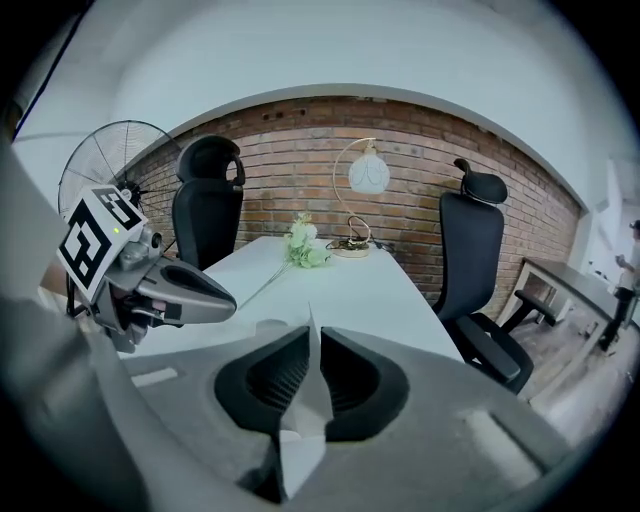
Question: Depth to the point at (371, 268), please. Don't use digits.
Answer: Forty-four centimetres.

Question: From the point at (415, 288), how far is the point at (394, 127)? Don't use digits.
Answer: Seventy centimetres.

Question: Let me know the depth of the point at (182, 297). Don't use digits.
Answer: Eleven centimetres.

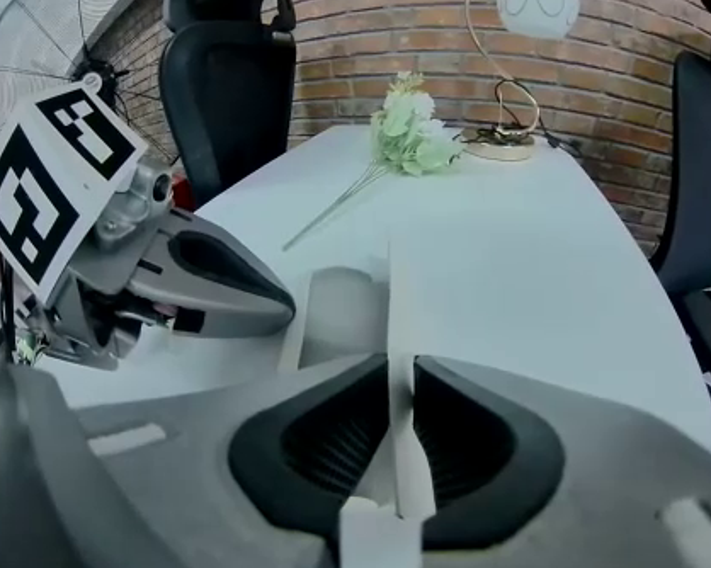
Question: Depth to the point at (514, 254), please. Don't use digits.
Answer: Twenty-two centimetres.

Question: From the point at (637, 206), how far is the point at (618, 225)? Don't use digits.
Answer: Fifty-five centimetres.

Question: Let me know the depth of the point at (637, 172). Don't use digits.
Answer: Forty centimetres.

